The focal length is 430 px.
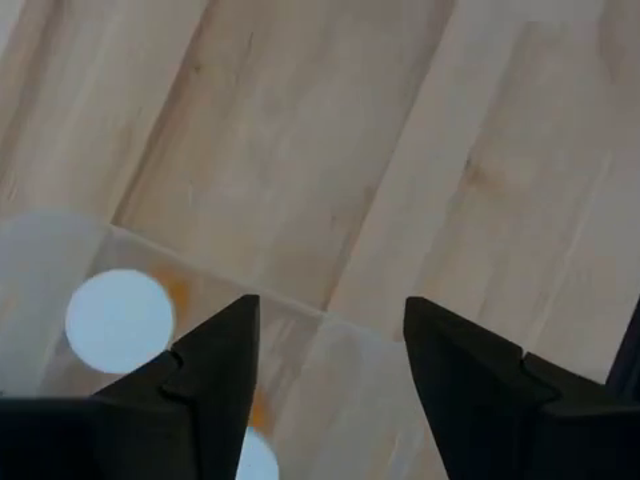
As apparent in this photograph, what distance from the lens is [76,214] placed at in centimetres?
24.3

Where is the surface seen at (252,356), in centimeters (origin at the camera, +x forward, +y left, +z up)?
(9.5, 1.5, -2.6)

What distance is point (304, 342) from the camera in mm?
265

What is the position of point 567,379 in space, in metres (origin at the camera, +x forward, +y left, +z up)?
(0.066, -0.037, -0.021)

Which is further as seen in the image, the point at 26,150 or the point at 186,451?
the point at 26,150

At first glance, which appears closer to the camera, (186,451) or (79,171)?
(186,451)

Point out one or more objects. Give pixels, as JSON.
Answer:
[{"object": "clear bin", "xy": [28, 254]}]

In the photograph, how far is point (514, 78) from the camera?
0.286m

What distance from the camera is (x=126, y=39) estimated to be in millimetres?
246

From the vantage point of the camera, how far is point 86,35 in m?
0.243

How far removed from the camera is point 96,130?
24.4 cm

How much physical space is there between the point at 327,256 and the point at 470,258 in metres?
0.093

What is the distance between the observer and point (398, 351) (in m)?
0.275

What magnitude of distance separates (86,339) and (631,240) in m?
0.338

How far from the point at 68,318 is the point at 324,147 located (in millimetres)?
167

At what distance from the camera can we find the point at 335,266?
0.268m

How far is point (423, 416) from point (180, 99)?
0.248 metres
